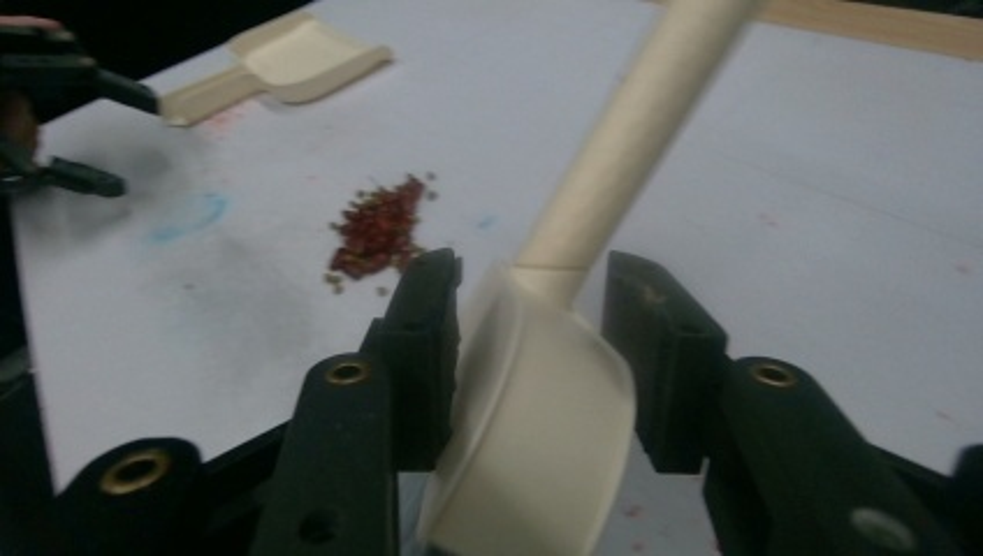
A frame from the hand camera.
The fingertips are 93 millimetres off the table.
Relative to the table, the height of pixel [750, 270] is 0 millimetres.
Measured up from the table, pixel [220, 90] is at 16 millimetres.
